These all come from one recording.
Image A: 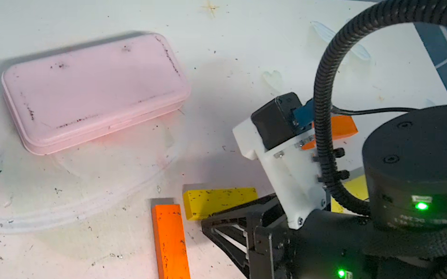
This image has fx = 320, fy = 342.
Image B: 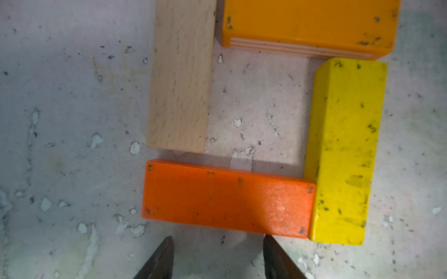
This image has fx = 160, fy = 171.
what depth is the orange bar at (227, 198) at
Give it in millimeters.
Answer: 81
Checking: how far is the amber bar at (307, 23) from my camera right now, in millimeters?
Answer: 77
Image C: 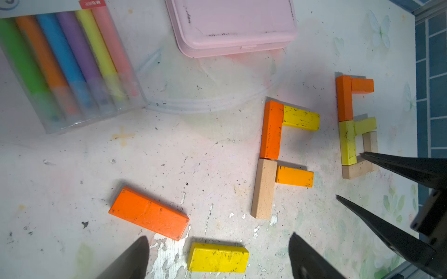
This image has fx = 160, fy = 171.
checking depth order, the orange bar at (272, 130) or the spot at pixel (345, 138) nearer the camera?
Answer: orange bar at (272, 130)
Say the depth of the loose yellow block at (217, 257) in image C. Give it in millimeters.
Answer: 220
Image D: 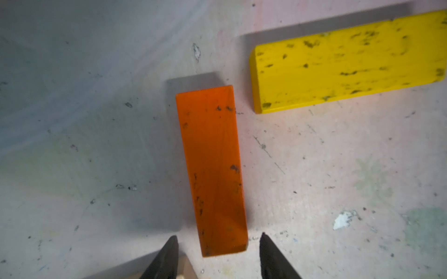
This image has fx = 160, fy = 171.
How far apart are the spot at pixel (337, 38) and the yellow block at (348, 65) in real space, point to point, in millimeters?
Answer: 13
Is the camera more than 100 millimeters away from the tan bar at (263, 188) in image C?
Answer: yes
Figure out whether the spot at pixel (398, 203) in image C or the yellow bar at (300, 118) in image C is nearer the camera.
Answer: yellow bar at (300, 118) in image C
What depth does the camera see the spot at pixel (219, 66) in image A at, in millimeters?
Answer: 466
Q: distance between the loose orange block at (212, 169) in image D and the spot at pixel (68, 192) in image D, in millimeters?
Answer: 93
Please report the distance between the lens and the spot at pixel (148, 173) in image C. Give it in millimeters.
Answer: 197
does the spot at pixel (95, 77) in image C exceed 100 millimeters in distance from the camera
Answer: yes
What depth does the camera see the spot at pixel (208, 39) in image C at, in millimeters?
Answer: 190
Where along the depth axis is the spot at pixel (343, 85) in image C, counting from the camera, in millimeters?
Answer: 326
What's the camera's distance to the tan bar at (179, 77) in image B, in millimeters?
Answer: 76
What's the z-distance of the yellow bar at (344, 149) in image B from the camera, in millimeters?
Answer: 80
